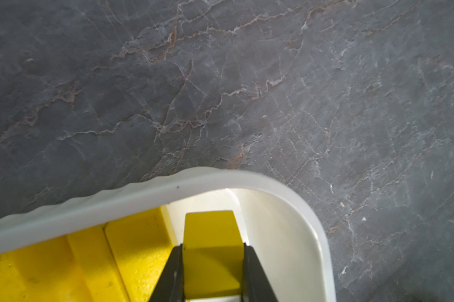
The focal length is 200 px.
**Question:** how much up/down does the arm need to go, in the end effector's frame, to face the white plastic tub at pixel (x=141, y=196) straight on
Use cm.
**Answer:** up: 4.6 centimeters

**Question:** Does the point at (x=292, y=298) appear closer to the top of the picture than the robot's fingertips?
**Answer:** no

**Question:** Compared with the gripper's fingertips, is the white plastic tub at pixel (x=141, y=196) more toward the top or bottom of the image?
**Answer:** top

